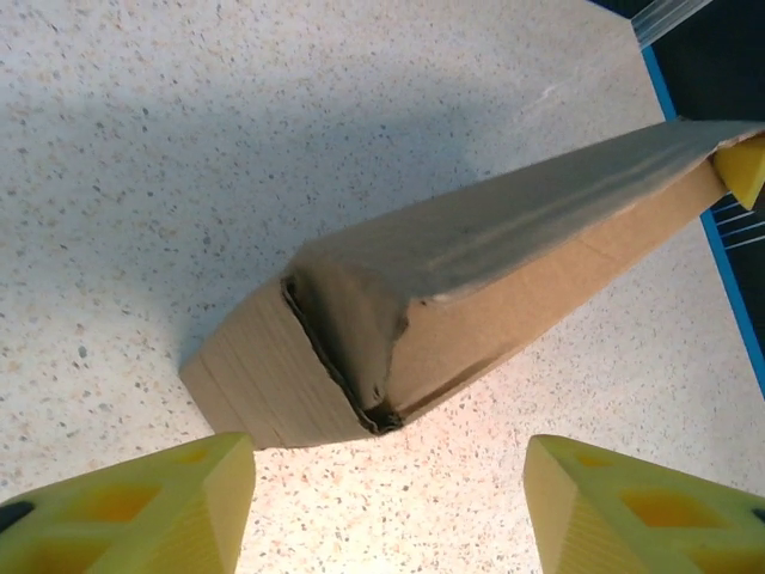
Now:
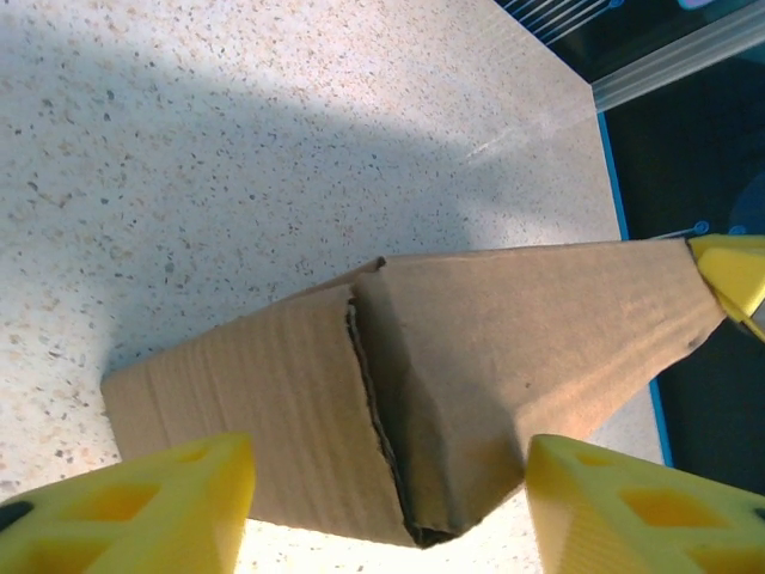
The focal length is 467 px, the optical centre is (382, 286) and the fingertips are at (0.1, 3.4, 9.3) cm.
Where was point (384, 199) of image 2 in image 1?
[397, 163]
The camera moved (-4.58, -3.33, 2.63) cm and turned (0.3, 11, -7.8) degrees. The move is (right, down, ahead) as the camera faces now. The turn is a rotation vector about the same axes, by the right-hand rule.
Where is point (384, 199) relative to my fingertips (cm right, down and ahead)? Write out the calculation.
In image 1: (397, 163)
Lens distortion: small
Without the rotation = (397, 163) rotated by (-0.3, -11, 7.8) degrees = (324, 162)
Parallax in x = 324 - 384 = -60 px
Pixels from centre = 324 - 382 = -58 px
Depth = (focal length * move right - pixels from centre * move ahead) / parallax = (467 * (-4.58) - (-58) * 2.63) / (-60) = (-2138.86 - (-152.54)) / (-60) = -1986.32 / (-60) = 33.1 cm
Right of the camera = (x - centre x) * depth / focal length = (384 - 382) * 33.1 / 467 = 0.1 cm
Down from the camera = (y - centre y) * depth / focal length = (199 - 286) * 33.1 / 467 = -6.2 cm
Offset = (right, down, depth) - fingertips = (0.1, -6.2, 33.1) - (0.1, 3.4, 9.3) = (0.0, -9.6, 23.8) cm
Is that point where the fingertips would close? no
